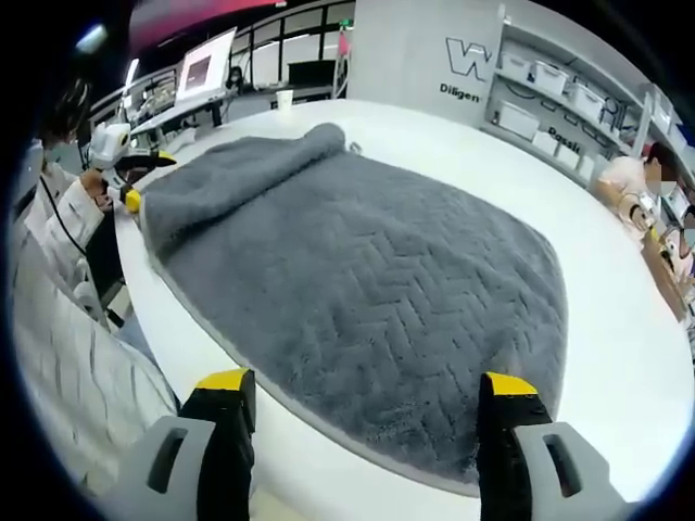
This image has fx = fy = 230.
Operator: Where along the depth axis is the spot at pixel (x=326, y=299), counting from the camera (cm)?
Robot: Maybe 16.5 centimetres.
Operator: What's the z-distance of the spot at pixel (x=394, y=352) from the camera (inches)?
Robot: I'd say 5.5 inches.
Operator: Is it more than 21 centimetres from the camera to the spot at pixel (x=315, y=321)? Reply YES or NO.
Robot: NO
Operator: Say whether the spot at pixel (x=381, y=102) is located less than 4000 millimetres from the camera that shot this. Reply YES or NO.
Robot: YES
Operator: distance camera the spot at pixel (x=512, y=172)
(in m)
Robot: 0.439 metres.
